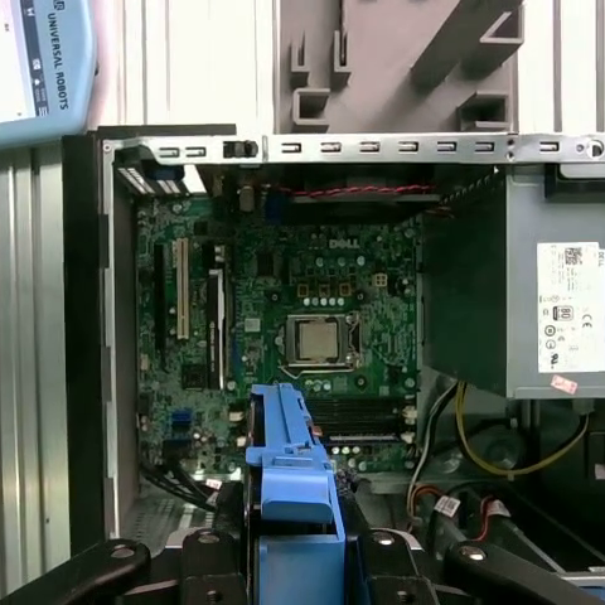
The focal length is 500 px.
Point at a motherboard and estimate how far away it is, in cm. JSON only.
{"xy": [251, 299], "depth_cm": 43.6}
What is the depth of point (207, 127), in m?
0.301
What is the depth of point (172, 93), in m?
0.444
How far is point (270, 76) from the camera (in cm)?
44.6
